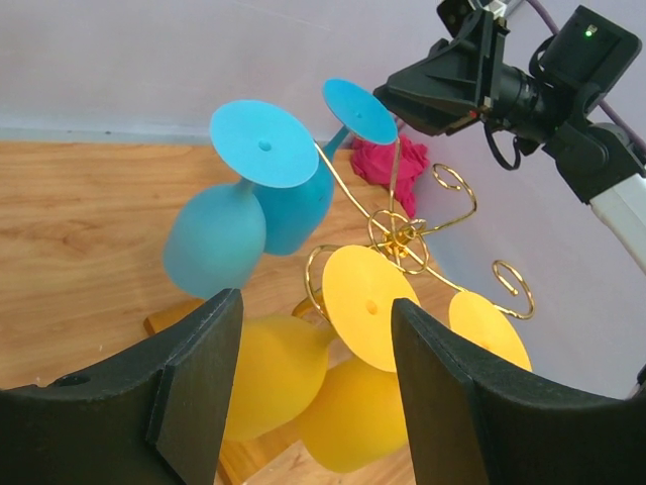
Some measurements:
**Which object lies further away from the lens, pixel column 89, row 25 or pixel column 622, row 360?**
Pixel column 622, row 360

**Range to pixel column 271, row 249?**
17.5 in

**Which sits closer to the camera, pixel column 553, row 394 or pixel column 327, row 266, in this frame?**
Pixel column 553, row 394

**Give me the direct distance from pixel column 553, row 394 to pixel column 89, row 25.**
23.4 in

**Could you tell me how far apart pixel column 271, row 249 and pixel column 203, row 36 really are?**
13.3 in

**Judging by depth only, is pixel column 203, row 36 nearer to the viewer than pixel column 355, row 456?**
No

